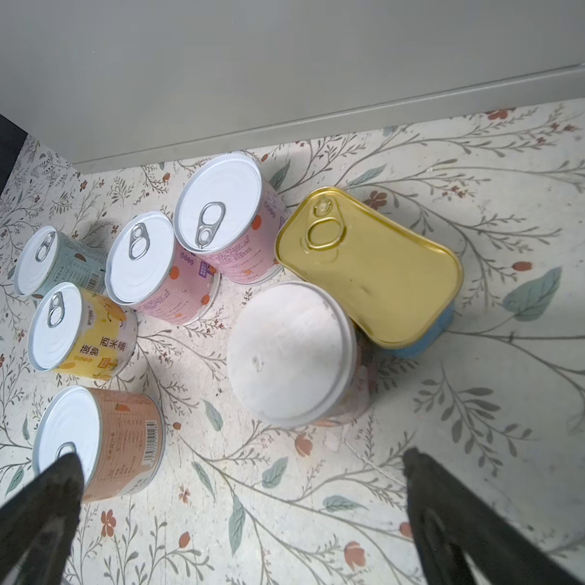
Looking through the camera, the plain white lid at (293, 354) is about 0.15m away.
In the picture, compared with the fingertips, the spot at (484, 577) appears lower.
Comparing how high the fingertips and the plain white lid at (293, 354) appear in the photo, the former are lower.
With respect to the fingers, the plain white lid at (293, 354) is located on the right.
